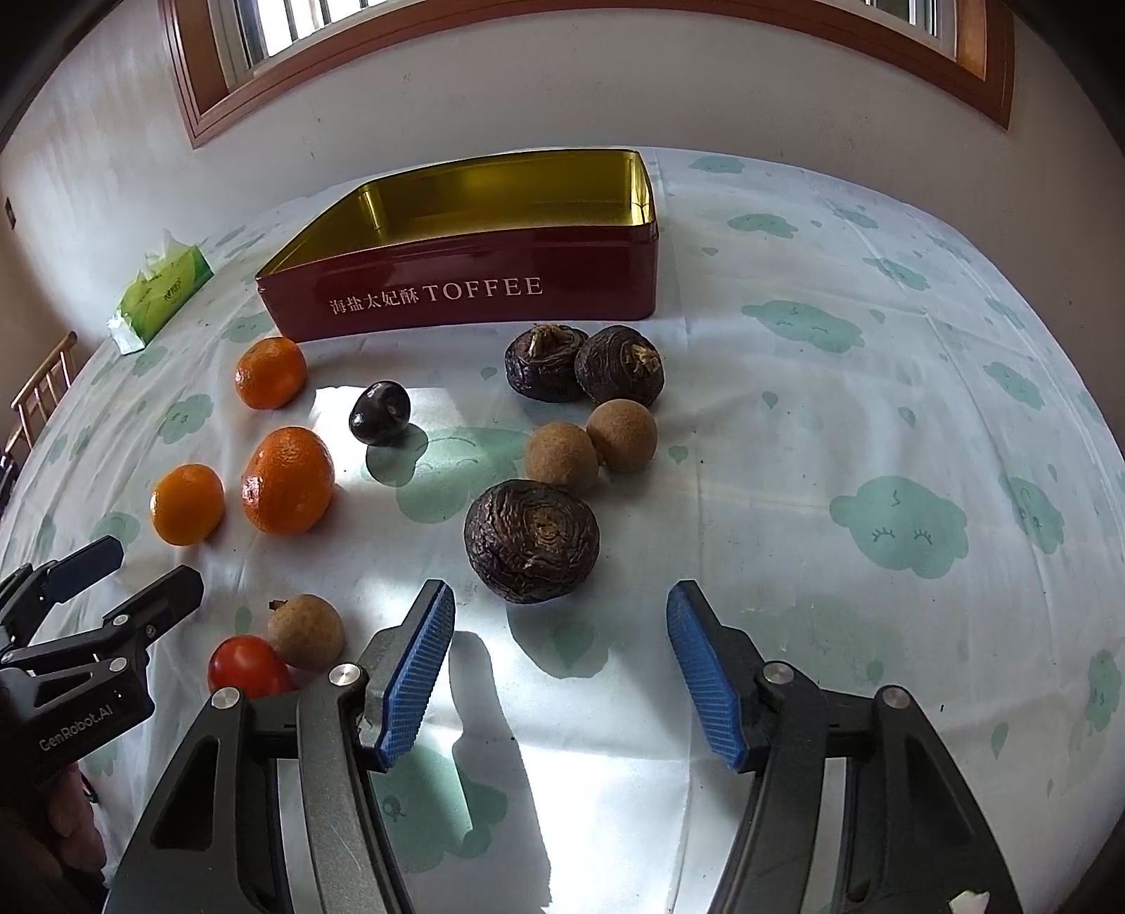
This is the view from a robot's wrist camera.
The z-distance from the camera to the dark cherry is 157 mm.
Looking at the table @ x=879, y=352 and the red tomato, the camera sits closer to the red tomato.
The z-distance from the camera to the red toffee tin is 188 mm.
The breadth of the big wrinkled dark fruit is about 38 mm.
